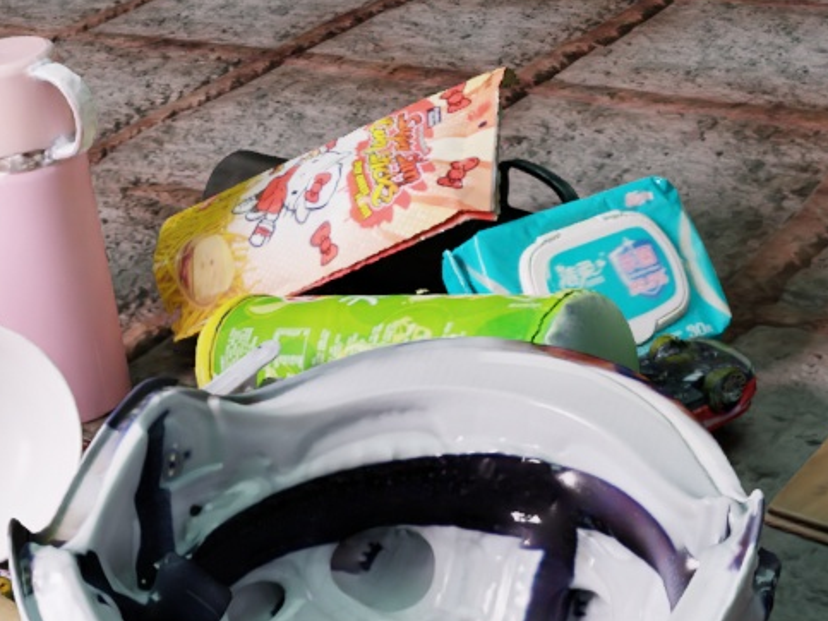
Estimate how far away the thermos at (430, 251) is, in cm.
90.8
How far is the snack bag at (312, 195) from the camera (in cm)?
84.4
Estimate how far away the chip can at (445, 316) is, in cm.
71.9
